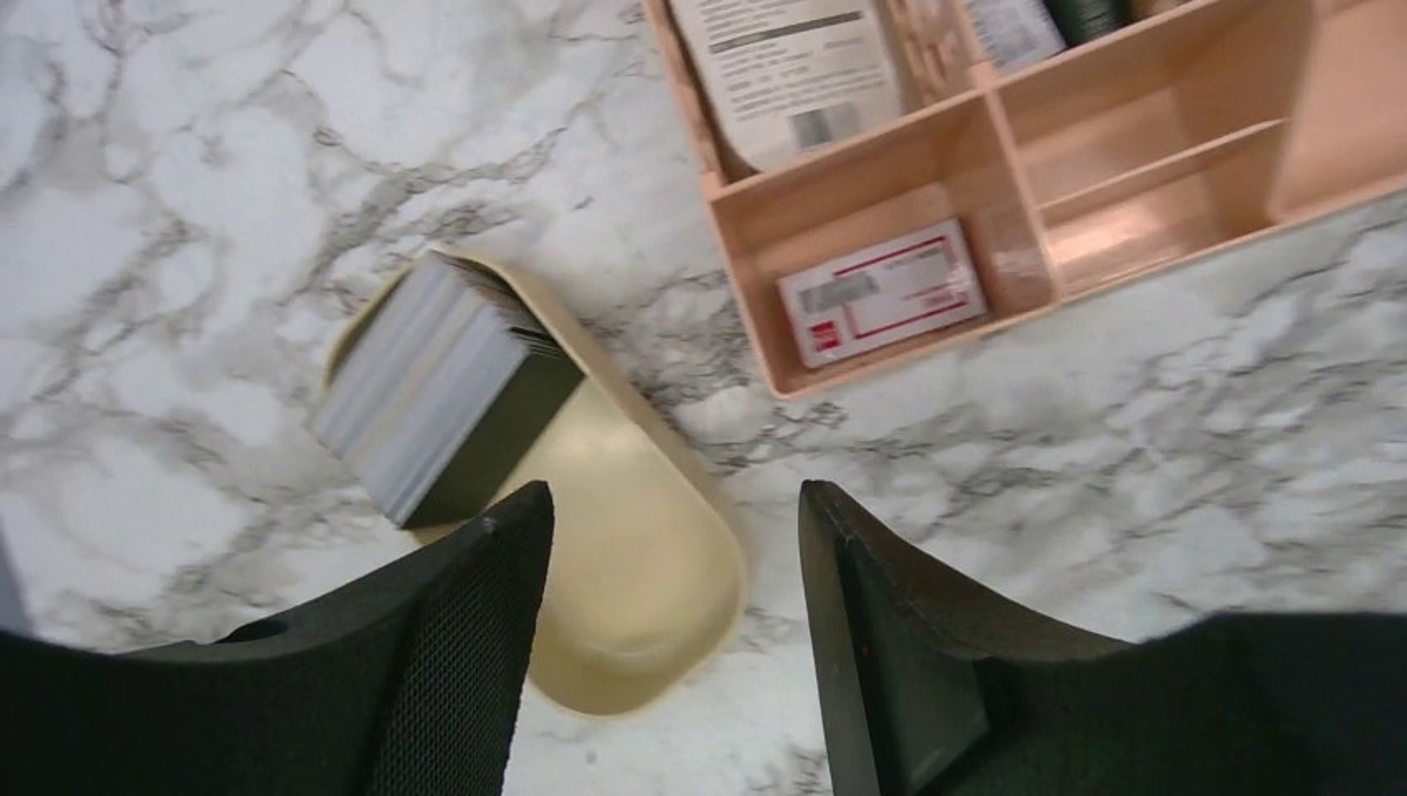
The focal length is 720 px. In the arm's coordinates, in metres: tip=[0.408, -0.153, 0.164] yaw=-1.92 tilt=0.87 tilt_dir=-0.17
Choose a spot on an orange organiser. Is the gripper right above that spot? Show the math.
Orange organiser: pixel (996, 183)
Going straight down, the gripper lands at: (763, 445)
Offset right in the picture ≈ 0.077 m
Offset up in the picture ≈ 0.082 m
Picture right, in the arm's axes = (cos(yaw), sin(yaw)) = (cos(-1.92), sin(-1.92)) = (-0.342, -0.940)
Picture up, in the arm's axes = (-sin(yaw), cos(yaw)) = (0.940, -0.342)
Move = offset right · picture right + offset up · picture up = 0.077 · (-0.342, -0.940) + 0.082 · (0.940, -0.342) = (0.051, -0.100) m
Goal = tip + move = (0.408, -0.153) + (0.051, -0.100) = (0.459, -0.253) m
Length of the move = √(0.051² + (-0.100)²) = 0.112 m
Lined up (within 0.02 m)? 0.112 ≥ 0.02, so no
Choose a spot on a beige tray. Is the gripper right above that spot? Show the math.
Beige tray: pixel (647, 579)
Going straight down, the gripper lands at: (763, 445)
Offset right in the picture ≈ -0.049 m
Offset up in the picture ≈ -0.058 m
Picture right, in the arm's axes = (cos(yaw), sin(yaw)) = (cos(-1.92), sin(-1.92)) = (-0.342, -0.940)
Picture up, in the arm's axes = (-sin(yaw), cos(yaw)) = (0.940, -0.342)
Move = offset right · picture right + offset up · picture up = -0.049 · (-0.342, -0.940) + (-0.058) · (0.940, -0.342) = (-0.038, 0.066) m
Goal = tip + move = (0.408, -0.153) + (-0.038, 0.066) = (0.370, -0.087) m
Length of the move = √((-0.038)² + 0.066²) = 0.076 m
Lined up (within 0.02 m)? 0.076 ≥ 0.02, so no
